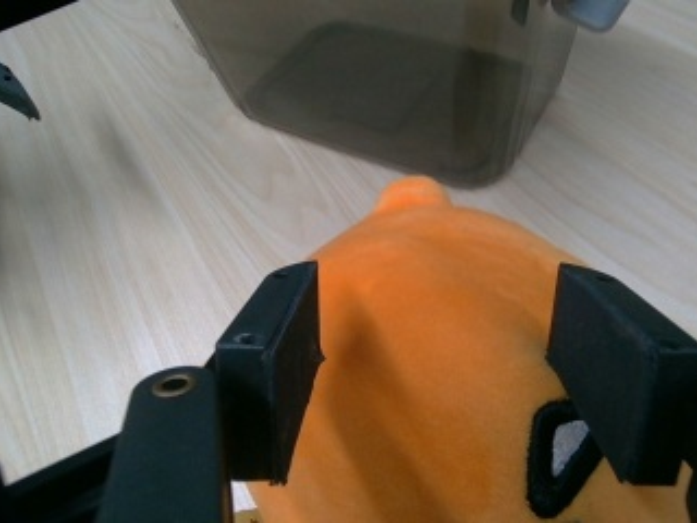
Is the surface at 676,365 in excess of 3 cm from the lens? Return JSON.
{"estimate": true}
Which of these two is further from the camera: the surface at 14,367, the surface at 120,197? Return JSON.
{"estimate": "surface at 120,197"}
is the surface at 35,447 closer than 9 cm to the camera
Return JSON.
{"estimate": false}
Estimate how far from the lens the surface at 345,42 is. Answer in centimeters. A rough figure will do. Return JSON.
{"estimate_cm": 22}
